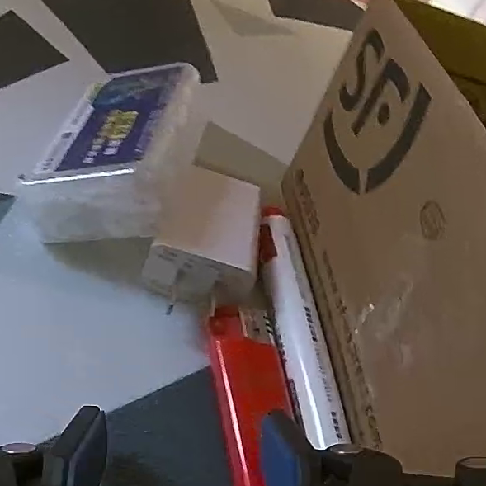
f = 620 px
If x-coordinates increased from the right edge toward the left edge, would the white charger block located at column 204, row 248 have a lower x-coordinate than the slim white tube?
no
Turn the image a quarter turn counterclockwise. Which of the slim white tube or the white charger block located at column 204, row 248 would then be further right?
the slim white tube
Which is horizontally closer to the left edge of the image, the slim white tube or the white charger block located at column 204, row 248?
the white charger block
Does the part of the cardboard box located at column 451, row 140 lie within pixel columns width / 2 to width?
yes
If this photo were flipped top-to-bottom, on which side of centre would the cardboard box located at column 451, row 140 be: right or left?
right
